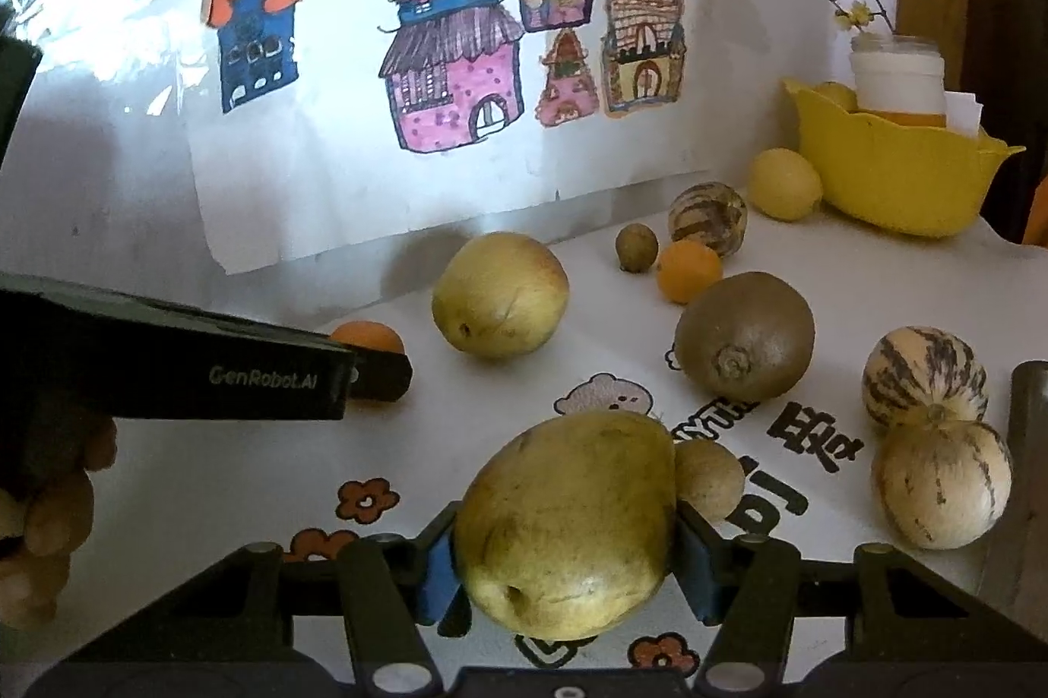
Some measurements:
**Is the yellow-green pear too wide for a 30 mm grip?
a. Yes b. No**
a.

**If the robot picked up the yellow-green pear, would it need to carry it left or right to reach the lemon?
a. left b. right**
b.

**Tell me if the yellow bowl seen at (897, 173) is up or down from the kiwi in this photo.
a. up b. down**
a.

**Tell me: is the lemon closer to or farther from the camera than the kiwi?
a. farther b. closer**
a.

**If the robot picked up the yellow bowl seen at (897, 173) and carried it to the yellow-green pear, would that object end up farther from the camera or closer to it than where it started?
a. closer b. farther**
a.

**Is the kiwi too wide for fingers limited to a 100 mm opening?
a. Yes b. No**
b.

